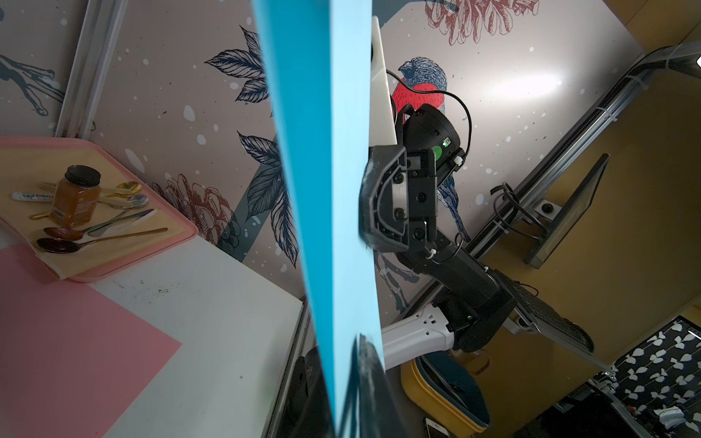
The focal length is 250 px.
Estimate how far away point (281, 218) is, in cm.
69.2
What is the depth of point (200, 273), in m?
0.567
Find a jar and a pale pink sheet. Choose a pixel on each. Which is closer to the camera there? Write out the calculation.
Jar: pixel (79, 189), depth ≈ 42.8 cm
Pale pink sheet: pixel (84, 354), depth ≈ 34.5 cm
Depths: 34.5 < 42.8
Answer: pale pink sheet
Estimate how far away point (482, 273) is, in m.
0.335
